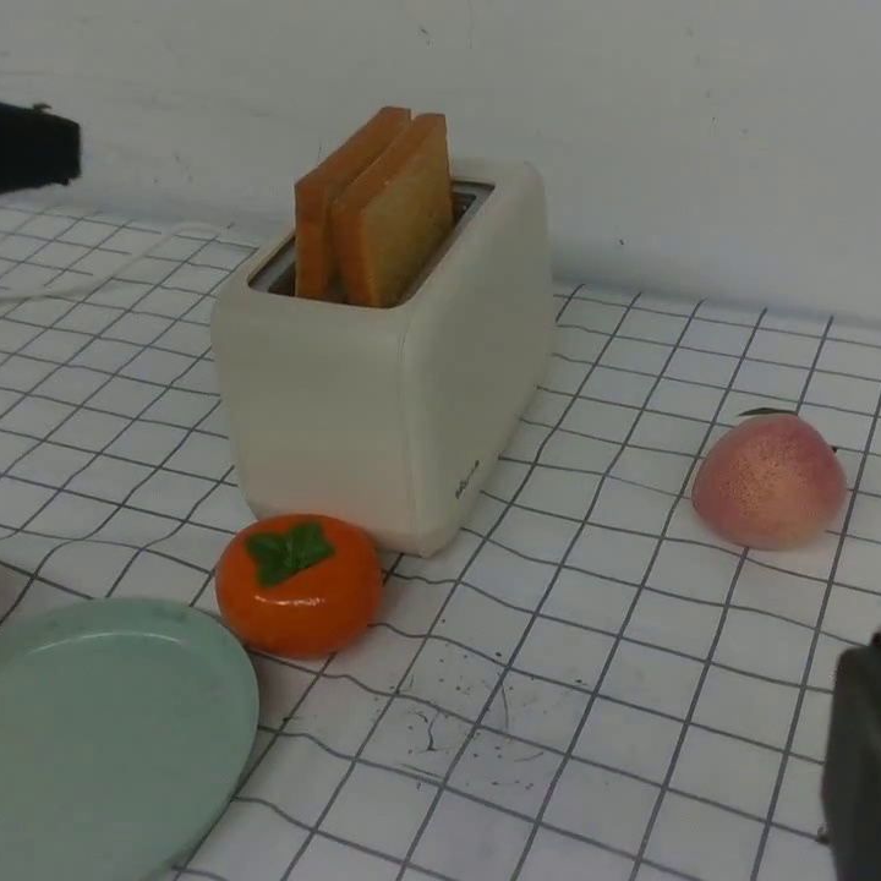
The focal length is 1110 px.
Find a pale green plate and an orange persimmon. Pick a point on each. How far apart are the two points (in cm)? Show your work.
Pale green plate: pixel (61, 760), depth ≈ 55.5 cm
Orange persimmon: pixel (301, 576), depth ≈ 56.6 cm
Gap across the image ≈ 14.8 cm
Depth gap = 56.6 - 55.5 = 1.1 cm
Distance = √(gap across the image² + depth gap²) = √(14.8² + 1.1²) = 14.8 cm
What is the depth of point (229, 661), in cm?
58.4
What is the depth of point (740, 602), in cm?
60.6
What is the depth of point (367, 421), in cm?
56.5
